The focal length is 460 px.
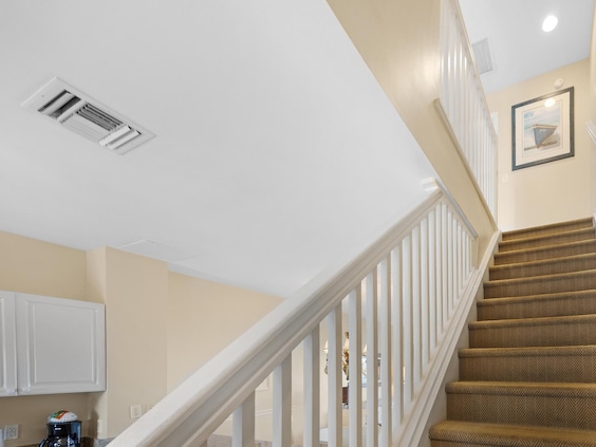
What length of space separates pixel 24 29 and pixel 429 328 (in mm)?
1937

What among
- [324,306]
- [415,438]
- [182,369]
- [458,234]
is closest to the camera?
[324,306]

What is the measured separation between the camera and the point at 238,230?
11.3 feet

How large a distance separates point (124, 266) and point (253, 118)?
2475mm

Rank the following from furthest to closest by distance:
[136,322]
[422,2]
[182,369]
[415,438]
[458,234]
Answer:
[182,369] > [136,322] > [458,234] > [422,2] > [415,438]

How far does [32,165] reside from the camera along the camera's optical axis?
8.56 feet

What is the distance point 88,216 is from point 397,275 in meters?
2.53

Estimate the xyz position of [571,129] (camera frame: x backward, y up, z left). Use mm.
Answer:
(-4889, 1015, -2947)

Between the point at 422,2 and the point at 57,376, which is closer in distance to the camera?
the point at 422,2

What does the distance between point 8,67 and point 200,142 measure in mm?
828

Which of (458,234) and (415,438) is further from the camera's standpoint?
(458,234)

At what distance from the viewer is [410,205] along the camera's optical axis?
173 centimetres

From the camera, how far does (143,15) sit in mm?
1605

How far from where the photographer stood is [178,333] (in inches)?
194

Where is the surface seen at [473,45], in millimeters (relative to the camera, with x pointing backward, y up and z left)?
(-4786, 1864, -1848)

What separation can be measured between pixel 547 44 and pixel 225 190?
400cm

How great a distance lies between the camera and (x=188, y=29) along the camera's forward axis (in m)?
1.64

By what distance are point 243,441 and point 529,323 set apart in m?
2.02

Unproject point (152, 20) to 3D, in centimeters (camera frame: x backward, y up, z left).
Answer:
(-162, 71, 51)

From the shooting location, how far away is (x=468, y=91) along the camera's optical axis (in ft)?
10.1

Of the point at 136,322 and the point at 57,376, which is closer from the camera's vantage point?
the point at 57,376

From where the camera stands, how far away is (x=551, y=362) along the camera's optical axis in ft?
6.71

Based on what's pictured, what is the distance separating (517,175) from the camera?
5256mm
